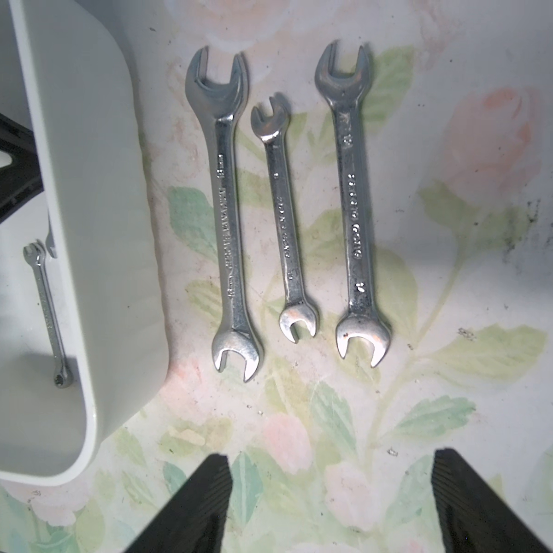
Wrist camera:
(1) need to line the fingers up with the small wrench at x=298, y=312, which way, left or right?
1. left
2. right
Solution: 1
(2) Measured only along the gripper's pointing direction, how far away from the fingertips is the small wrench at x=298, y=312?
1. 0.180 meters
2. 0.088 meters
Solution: 2
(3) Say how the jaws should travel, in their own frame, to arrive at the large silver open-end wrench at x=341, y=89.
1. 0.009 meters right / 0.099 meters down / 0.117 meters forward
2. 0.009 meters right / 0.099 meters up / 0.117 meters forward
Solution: 2
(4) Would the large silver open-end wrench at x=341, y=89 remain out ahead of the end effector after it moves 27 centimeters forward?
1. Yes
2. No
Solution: 2
